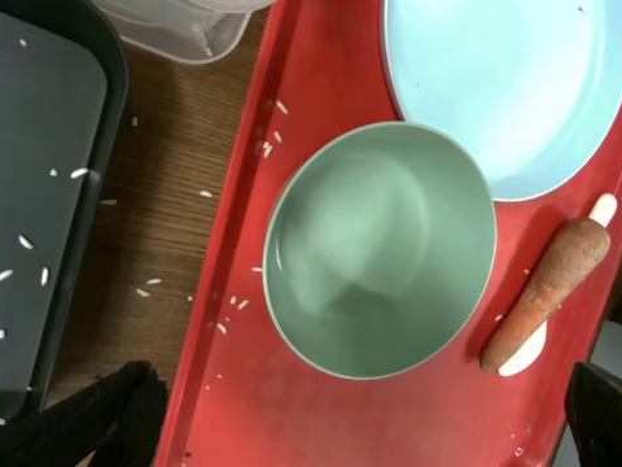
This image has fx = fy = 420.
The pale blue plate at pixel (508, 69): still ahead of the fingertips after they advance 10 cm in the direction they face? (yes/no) yes
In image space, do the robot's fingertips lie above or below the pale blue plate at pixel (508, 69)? The robot's fingertips appear below the pale blue plate at pixel (508, 69) in the photo.
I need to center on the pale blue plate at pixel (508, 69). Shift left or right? Hmm, right.
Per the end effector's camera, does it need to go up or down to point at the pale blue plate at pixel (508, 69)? Go up to aim at the pale blue plate at pixel (508, 69).
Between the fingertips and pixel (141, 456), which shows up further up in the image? In the image, the fingertips appear further up.
